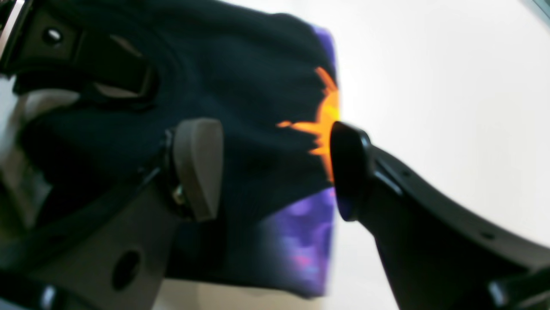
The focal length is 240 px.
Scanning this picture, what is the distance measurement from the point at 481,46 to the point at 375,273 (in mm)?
317

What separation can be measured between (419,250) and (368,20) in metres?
0.310

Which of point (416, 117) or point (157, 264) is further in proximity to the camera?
point (416, 117)

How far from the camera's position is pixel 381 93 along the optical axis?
0.257 m

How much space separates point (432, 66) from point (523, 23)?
191mm

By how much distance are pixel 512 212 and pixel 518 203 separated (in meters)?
0.014

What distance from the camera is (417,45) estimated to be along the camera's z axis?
286 mm

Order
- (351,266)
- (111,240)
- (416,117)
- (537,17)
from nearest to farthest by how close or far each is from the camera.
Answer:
1. (111,240)
2. (351,266)
3. (416,117)
4. (537,17)

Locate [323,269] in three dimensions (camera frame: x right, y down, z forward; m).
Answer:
(0.038, 0.090, 0.185)

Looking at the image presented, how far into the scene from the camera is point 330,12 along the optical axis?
0.290m

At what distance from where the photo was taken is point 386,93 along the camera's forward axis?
0.258m

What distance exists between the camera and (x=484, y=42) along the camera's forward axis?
0.990 feet

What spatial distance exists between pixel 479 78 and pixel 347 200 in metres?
0.309

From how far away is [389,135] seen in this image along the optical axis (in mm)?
241

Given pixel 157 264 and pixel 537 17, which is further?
pixel 537 17

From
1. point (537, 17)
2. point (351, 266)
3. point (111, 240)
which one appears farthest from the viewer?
point (537, 17)

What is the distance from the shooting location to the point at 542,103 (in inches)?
11.03

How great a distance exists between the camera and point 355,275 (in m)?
0.192

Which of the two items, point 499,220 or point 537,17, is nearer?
point 499,220

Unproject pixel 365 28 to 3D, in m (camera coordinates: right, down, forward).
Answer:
(0.110, -0.156, 0.288)

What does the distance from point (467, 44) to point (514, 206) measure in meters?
0.203

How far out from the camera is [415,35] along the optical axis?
29.2cm

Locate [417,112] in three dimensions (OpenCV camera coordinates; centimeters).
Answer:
(15.4, -4.7, 25.5)
